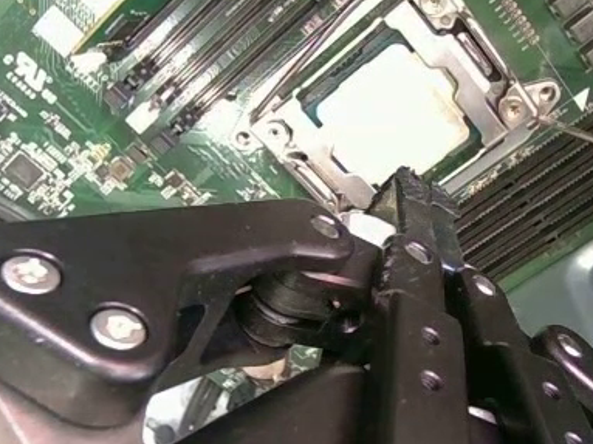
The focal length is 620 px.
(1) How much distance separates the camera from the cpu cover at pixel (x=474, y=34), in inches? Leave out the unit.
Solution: 7.8
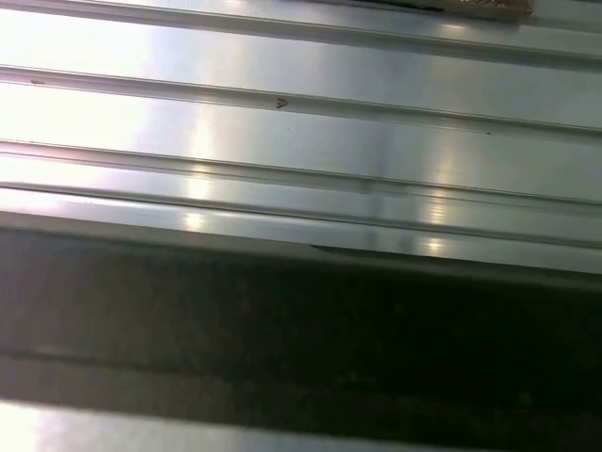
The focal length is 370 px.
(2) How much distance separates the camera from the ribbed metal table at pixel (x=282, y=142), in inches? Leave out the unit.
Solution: 8.2
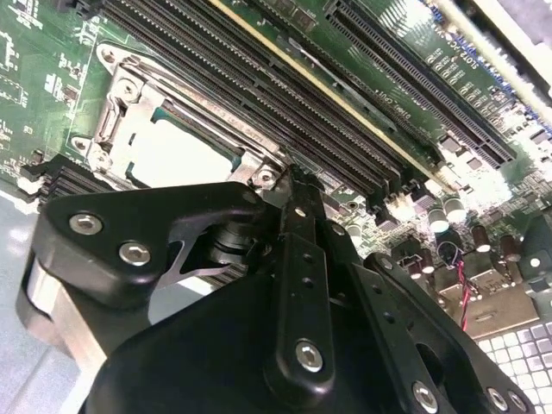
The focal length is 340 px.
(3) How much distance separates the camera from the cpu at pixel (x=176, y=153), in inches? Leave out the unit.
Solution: 6.1
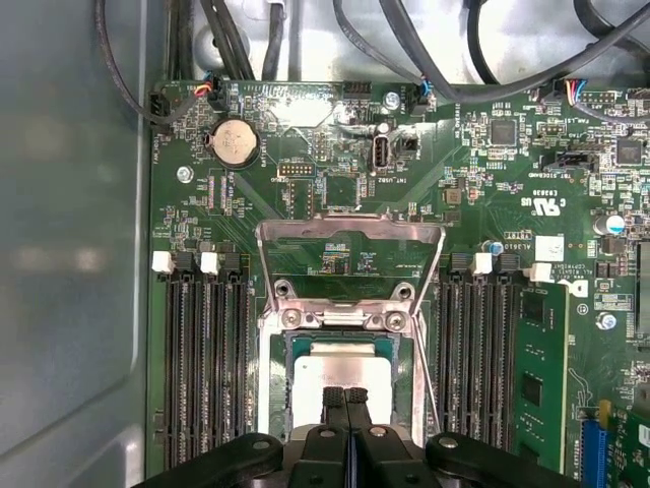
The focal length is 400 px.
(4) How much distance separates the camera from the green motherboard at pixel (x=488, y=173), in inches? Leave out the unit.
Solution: 7.2
